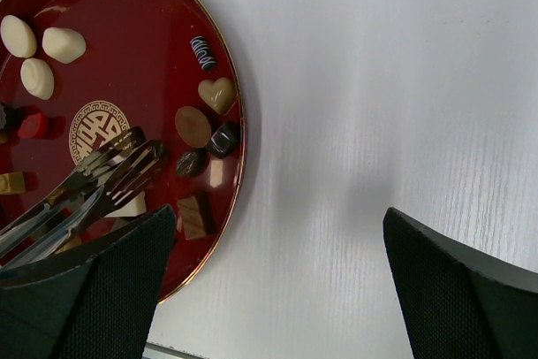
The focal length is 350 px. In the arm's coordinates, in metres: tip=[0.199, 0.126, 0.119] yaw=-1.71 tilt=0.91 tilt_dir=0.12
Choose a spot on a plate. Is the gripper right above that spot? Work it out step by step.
Plate: at (132, 60)
Going straight down, the gripper lands at: (327, 198)
Offset right in the image ≈ -0.166 m
Offset up in the image ≈ 0.113 m
Image right, in the arm's axes = (cos(yaw), sin(yaw)) = (cos(-1.71), sin(-1.71)) = (-0.139, -0.990)
Image up, in the arm's axes = (-sin(yaw), cos(yaw)) = (0.990, -0.139)
Move = offset right × image right + offset up × image up = -0.166 × (-0.139, -0.990) + 0.113 × (0.990, -0.139) = (0.135, 0.149) m
Goal = tip + move = (0.199, 0.126) + (0.135, 0.149) = (0.334, 0.275) m
Distance to move = √(0.135² + 0.149²) = 0.201 m
Lined up (within 0.02 m)? 0.201 ≥ 0.02, so no
